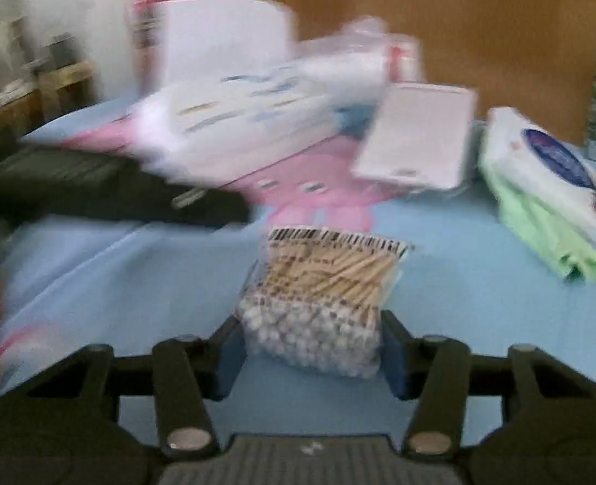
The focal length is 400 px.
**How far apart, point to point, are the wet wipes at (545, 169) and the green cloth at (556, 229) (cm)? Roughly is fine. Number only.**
4

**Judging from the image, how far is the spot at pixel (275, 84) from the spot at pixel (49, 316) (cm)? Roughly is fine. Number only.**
26

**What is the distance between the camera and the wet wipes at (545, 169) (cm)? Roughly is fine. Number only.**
21

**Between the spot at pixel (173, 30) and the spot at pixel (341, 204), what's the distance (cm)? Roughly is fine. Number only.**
17

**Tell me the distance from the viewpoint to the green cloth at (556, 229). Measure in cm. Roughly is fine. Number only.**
19

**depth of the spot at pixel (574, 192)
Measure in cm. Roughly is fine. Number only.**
21

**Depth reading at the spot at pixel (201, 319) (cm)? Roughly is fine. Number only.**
19

